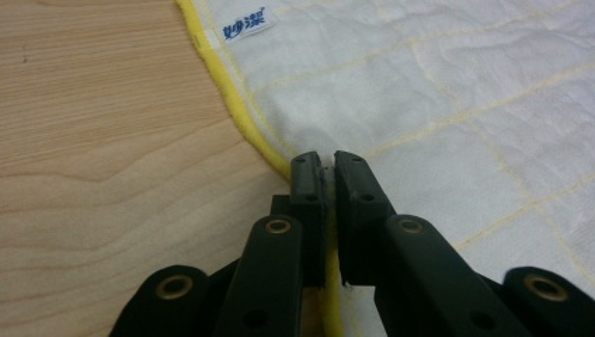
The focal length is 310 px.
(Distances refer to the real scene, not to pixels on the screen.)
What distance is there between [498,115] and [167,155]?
145 mm

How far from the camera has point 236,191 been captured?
112mm

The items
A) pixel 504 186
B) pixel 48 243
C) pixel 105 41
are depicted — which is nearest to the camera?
pixel 48 243

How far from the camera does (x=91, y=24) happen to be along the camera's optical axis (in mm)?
147

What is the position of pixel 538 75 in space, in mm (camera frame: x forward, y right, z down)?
(152, 121, -47)

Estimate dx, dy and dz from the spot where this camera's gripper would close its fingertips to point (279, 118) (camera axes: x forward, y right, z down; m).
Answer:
(0.000, -0.016, -0.026)

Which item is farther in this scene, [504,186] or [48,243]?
[504,186]

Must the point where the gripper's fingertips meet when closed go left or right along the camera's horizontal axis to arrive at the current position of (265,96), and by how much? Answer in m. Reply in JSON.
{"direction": "left", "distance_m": 0.023}

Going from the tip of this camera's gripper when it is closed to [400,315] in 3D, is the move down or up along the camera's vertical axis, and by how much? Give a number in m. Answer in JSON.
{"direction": "down", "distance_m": 0.023}

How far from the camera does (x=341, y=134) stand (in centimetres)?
11.4

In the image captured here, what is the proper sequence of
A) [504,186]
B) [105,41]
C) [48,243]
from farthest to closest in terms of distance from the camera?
[105,41] → [504,186] → [48,243]

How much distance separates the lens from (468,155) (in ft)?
0.417

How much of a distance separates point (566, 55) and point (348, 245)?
0.568 ft

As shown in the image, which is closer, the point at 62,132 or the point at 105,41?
the point at 62,132

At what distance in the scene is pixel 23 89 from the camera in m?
0.126

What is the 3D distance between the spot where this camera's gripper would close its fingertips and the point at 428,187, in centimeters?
4.2

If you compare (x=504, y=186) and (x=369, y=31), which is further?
(x=369, y=31)

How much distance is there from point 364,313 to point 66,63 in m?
0.157

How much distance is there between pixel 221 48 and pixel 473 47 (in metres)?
0.130

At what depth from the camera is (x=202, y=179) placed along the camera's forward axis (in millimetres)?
113

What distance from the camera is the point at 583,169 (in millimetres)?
128

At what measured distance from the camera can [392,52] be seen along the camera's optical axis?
5.98 inches

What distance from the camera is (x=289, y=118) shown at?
0.374 ft

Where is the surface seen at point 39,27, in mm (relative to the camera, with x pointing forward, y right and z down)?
(144, -122, -67)

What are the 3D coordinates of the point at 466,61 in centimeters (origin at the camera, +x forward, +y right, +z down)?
(15.4, 8.6, -5.5)

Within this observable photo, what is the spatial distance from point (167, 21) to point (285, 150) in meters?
0.102
